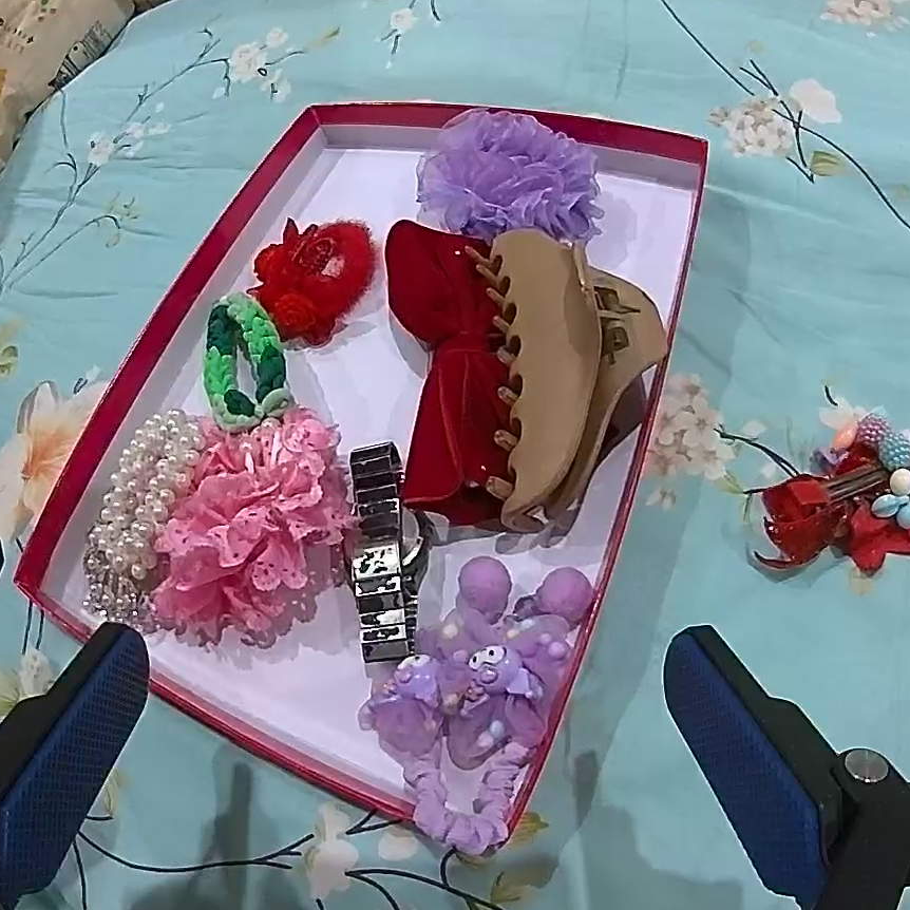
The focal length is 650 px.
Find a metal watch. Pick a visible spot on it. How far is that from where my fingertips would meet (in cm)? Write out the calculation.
Where the fingertips would meet: at (405, 625), depth ≈ 12.9 cm
Metal watch: at (384, 545), depth ≈ 20.9 cm
Forward = object depth - fingertip depth = 20.9 - 12.9 = 8.0 cm
Right of the fingertips ≈ -0.6 cm
Down from the fingertips ≈ -0.4 cm
Straight-line distance = sqrt(forward^2 + right^2 + down^2) = sqrt(8.0^2 + (-0.6)^2 + (-0.4)^2) = 8.0 cm
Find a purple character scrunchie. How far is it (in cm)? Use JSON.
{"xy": [474, 693], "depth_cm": 17.6}
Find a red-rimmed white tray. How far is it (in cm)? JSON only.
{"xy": [168, 355], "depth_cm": 28.4}
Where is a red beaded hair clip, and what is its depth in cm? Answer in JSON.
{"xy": [854, 503], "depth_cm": 18.3}
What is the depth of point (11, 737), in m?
0.07
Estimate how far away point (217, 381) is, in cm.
25.3
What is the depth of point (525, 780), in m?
0.16
